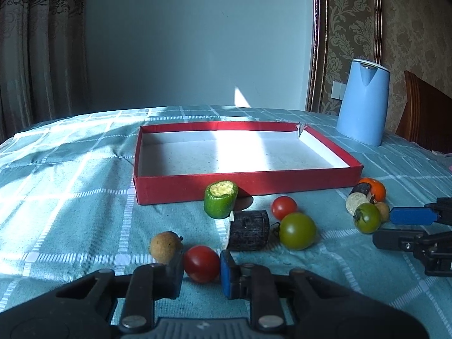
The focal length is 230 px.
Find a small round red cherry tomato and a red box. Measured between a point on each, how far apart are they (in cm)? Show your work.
Small round red cherry tomato: at (201, 261), depth ≈ 14.5 cm
Red box: at (265, 157), depth ≈ 36.4 cm
Difference in the image plane ≈ 14.8 cm
Depth difference = 36.4 - 14.5 = 21.9 cm
Straight-line distance = √(difference in the image plane² + depth difference²) = √(14.8² + 21.9²) = 26.4 cm
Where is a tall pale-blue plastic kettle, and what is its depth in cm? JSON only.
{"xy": [364, 103], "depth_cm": 47.9}
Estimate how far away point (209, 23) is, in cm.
94.8
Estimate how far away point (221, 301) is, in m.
0.15
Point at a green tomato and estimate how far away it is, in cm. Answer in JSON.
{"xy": [298, 229], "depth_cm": 18.6}
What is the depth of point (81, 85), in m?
1.12
